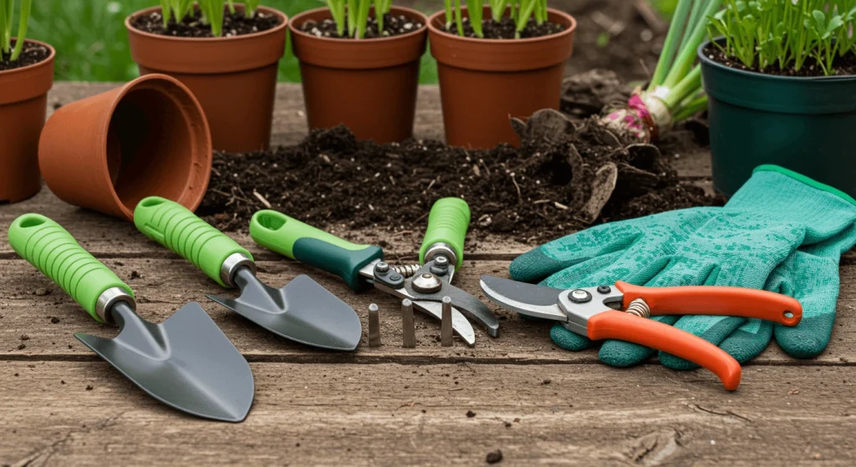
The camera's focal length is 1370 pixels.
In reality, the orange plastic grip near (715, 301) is 17 mm wide.
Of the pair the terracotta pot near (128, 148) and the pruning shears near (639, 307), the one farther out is the terracotta pot.
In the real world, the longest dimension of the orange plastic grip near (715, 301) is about 118 mm.
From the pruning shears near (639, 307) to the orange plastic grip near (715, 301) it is 49 mm.
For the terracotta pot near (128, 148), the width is 138 mm.
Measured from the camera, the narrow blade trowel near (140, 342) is 862 mm away.
